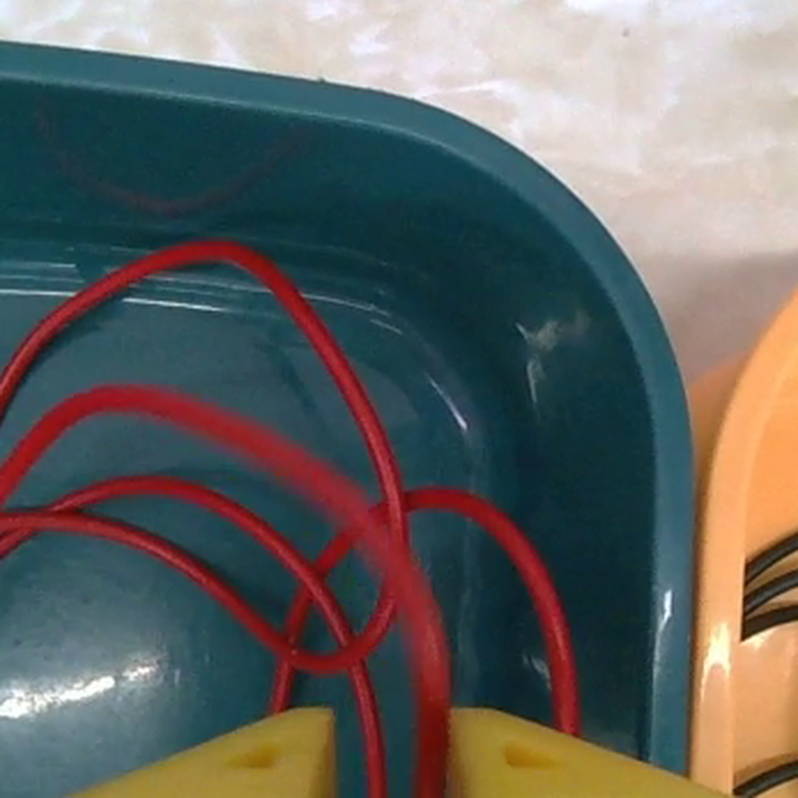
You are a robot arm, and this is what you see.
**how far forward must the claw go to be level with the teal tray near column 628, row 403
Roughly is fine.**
4 centimeters.

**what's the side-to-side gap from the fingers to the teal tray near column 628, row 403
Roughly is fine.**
Right 3 centimeters.

